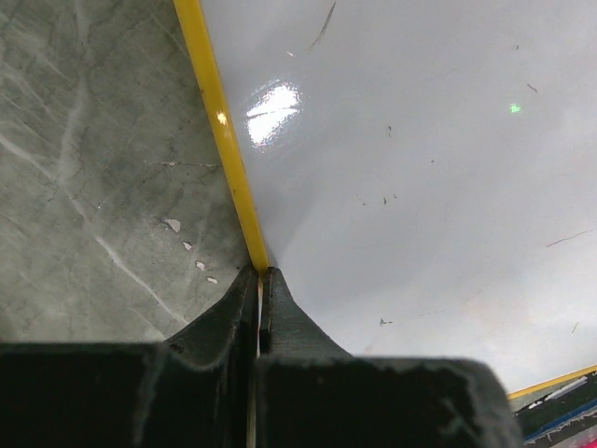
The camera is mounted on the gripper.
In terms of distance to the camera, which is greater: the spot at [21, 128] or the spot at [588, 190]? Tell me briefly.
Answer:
Farther: the spot at [588, 190]
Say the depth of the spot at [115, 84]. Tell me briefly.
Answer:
Maybe 3.9 in.
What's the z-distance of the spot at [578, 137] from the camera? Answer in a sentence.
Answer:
The camera is 5.9 in from the spot at [578, 137].
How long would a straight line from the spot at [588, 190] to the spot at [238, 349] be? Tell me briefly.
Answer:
About 6.5 in, straight-line.
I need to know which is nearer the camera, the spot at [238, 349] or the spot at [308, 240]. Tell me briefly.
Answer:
Looks like the spot at [238, 349].
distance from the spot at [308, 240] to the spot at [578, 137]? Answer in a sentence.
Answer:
It's about 4.2 in.
